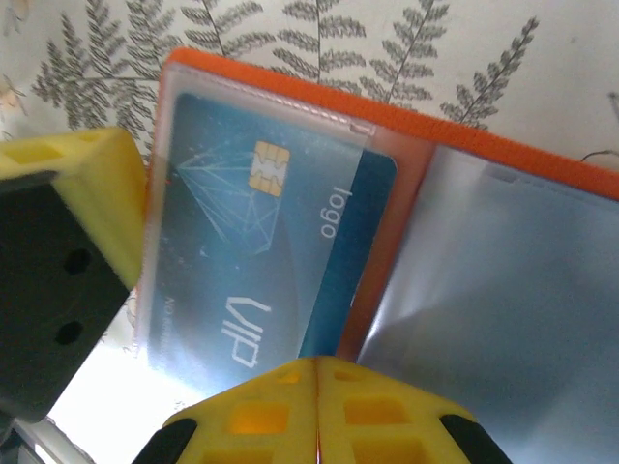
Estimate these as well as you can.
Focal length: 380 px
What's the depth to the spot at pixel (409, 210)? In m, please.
0.081 meters

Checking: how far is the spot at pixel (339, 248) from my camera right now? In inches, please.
3.5 inches

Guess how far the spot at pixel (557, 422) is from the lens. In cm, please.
7.9 centimeters

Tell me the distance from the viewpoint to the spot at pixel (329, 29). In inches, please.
3.4 inches

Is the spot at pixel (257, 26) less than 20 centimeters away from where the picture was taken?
Yes

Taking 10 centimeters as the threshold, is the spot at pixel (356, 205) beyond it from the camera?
No

